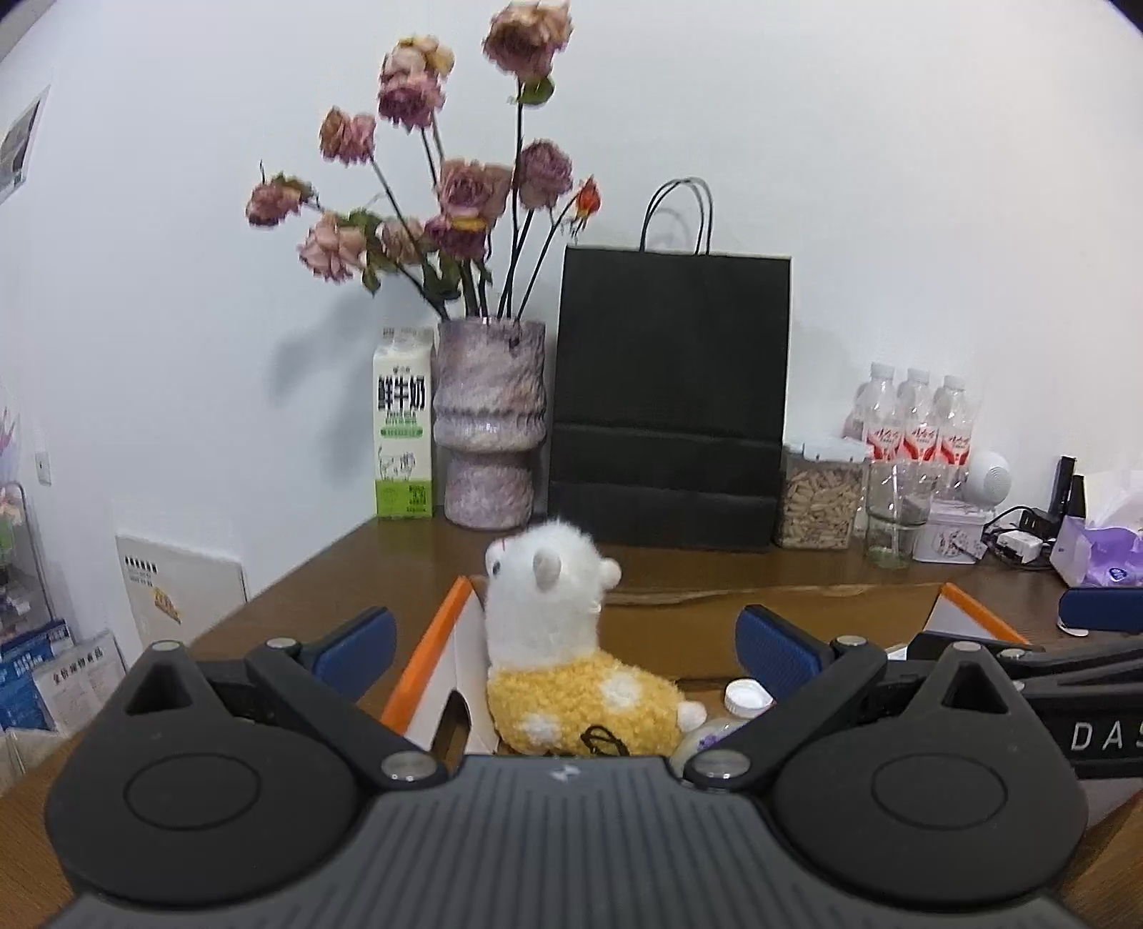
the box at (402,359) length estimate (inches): 9.2
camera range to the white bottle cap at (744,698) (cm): 29.0
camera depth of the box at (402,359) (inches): 23.8
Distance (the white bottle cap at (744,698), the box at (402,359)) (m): 0.515
